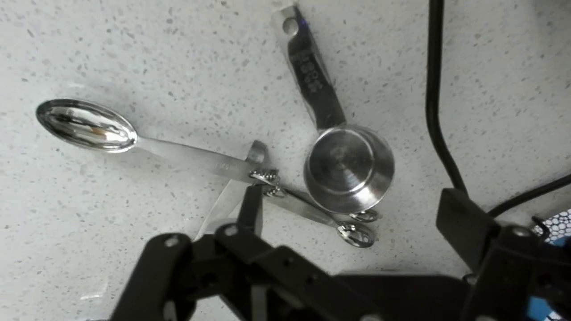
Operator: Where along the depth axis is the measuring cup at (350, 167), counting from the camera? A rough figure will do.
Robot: About 23 cm
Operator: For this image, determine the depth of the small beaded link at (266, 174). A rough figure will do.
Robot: About 22 cm
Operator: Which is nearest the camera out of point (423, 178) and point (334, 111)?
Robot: Point (334, 111)
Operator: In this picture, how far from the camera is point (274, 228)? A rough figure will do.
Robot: About 27 cm
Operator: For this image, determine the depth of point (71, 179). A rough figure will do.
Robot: About 21 cm
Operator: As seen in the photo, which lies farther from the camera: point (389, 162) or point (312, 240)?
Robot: Point (312, 240)
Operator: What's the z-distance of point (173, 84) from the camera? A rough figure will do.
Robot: About 19 cm
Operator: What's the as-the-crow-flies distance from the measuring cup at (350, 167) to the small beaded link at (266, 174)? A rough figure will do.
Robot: About 6 cm
